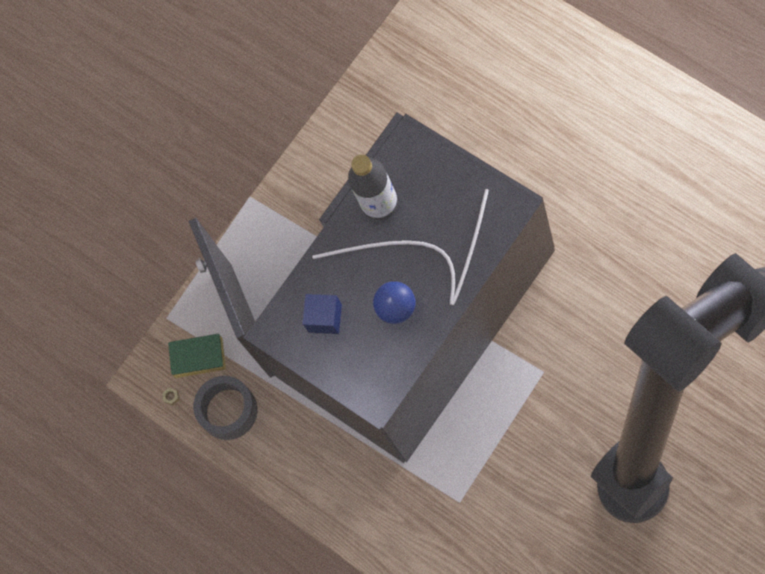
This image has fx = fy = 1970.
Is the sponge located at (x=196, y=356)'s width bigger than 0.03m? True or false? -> true
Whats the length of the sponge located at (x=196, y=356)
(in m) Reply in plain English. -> It comes to about 0.10m.
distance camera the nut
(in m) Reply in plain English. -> The camera is 3.42m from the nut.
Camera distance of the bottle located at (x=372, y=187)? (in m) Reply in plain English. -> 3.06m, roughly.
